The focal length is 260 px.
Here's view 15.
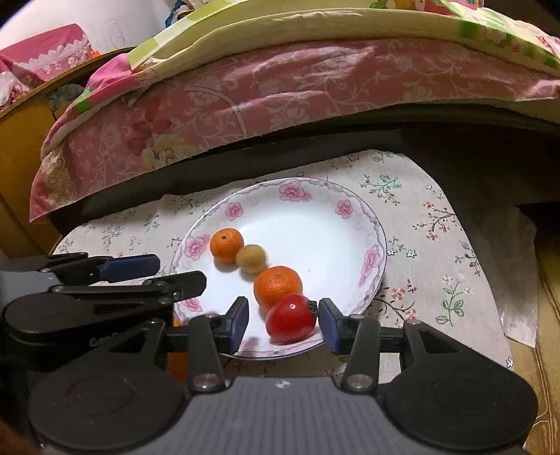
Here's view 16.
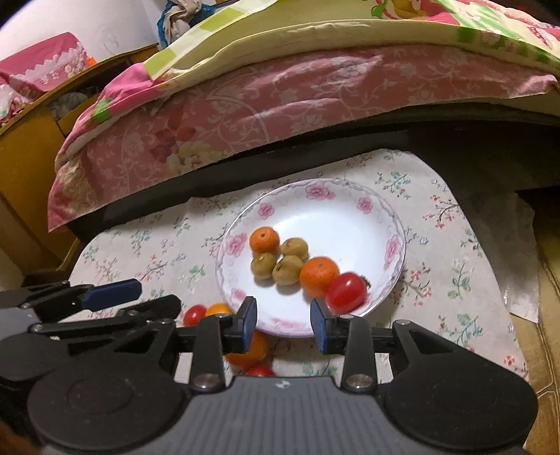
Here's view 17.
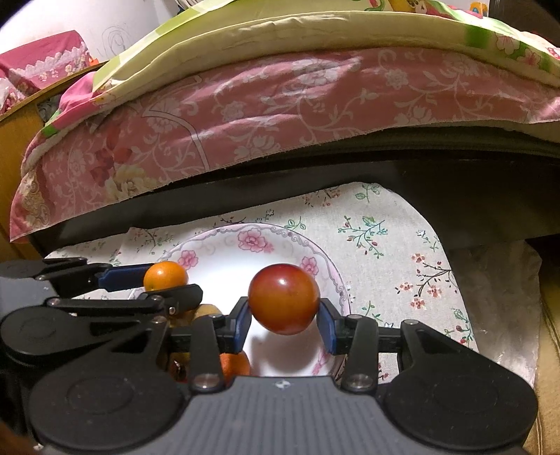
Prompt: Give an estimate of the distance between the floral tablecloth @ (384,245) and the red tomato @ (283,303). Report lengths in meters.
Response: 0.136

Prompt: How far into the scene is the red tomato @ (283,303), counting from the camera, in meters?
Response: 0.122

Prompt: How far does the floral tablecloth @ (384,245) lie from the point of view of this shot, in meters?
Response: 0.219

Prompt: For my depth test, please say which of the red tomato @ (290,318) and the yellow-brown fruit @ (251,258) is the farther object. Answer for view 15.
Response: yellow-brown fruit

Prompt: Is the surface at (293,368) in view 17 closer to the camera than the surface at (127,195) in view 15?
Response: Yes

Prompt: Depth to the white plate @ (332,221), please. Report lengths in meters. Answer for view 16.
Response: 0.285

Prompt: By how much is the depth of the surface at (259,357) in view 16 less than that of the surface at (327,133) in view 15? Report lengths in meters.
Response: 0.105

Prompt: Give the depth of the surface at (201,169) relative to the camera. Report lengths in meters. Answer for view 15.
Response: 0.330

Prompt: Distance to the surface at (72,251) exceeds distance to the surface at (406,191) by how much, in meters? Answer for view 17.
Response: 0.064

